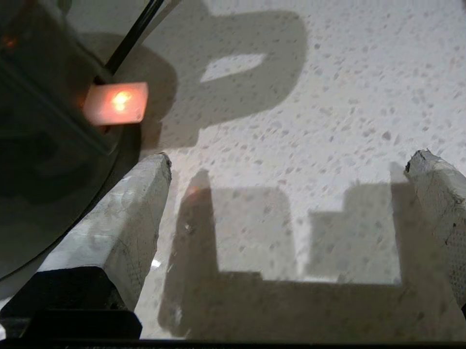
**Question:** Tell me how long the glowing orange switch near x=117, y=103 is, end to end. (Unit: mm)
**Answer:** 25mm

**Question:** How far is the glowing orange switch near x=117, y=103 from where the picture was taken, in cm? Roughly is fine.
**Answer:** 13cm

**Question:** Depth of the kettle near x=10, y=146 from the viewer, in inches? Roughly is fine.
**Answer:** 4in

